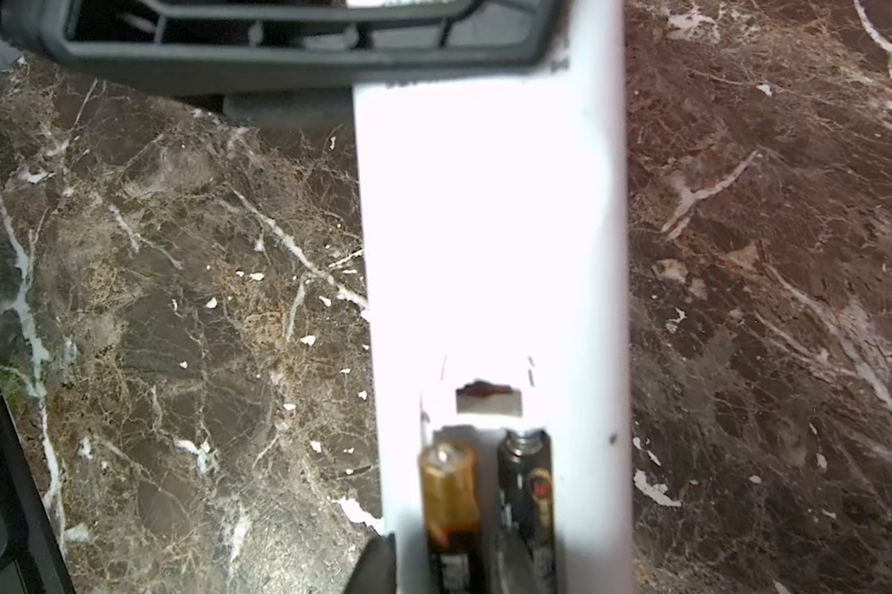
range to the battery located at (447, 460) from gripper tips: 1.9 cm
